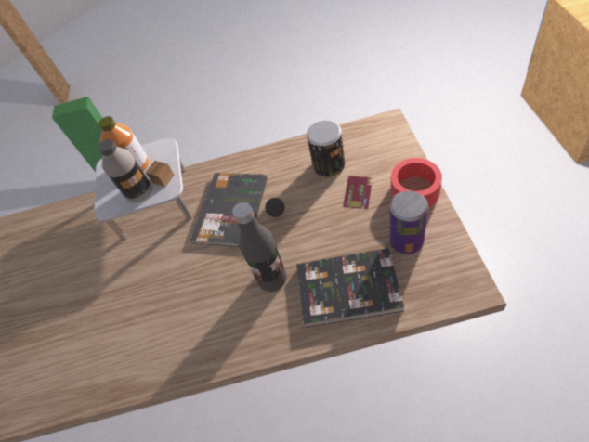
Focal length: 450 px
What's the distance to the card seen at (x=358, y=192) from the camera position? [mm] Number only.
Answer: 979
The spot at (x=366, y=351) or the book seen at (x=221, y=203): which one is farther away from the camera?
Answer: spot at (x=366, y=351)
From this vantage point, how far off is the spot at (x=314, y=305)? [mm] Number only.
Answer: 830
